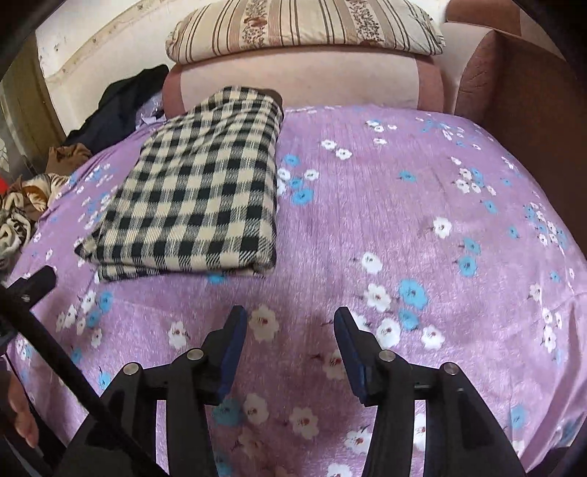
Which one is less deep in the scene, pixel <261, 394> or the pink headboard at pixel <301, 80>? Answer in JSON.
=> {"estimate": "pixel <261, 394>"}
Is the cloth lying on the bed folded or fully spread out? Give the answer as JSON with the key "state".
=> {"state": "folded"}
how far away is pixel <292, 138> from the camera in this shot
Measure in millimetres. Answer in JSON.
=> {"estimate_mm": 335}
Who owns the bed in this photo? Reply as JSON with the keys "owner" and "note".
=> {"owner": null, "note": "The photo can't show who owns the bed."}
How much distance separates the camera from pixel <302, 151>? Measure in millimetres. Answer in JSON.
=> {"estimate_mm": 306}
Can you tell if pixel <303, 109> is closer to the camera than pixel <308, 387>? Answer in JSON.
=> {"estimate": false}
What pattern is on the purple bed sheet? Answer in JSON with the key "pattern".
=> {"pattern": "white and blue flowers"}
